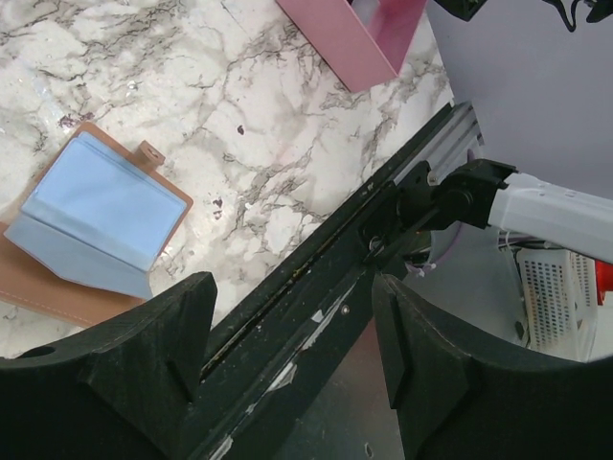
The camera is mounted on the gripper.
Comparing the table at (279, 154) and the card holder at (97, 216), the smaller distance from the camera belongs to the card holder.
